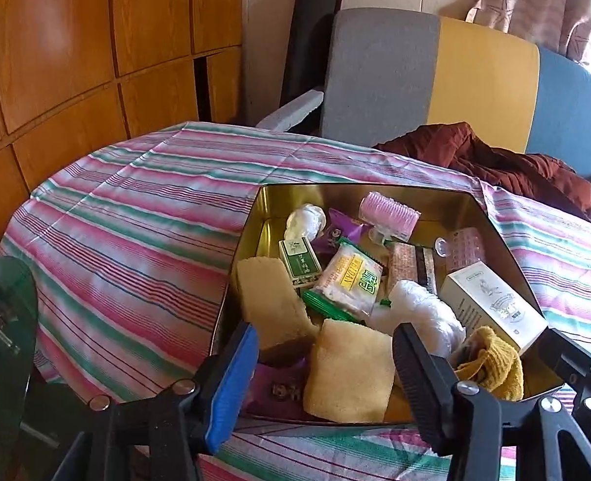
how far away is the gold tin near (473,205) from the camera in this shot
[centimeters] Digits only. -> 33.1
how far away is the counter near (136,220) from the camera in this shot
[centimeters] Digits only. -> 41.0
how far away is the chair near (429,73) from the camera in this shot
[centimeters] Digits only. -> 82.7
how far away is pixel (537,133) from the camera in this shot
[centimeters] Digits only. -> 74.3
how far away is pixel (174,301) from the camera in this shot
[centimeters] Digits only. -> 29.5
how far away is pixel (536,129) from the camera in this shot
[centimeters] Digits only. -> 73.9
